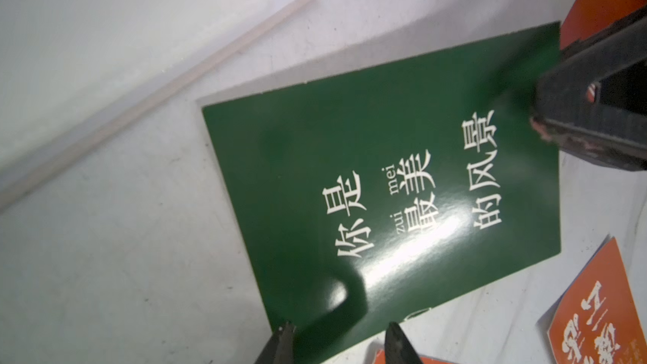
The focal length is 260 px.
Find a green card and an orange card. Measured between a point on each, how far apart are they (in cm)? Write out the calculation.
Green card: pixel (390, 168), depth ≈ 10.4 cm
Orange card: pixel (602, 358), depth ≈ 18.4 cm
Difference across the image ≈ 21.1 cm
Depth difference = 18.4 - 10.4 = 8.0 cm
Straight-line distance = √(difference across the image² + depth difference²) = √(21.1² + 8.0²) = 22.6 cm
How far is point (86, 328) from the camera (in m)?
0.07
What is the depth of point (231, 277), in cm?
8.9
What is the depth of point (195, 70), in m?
0.09
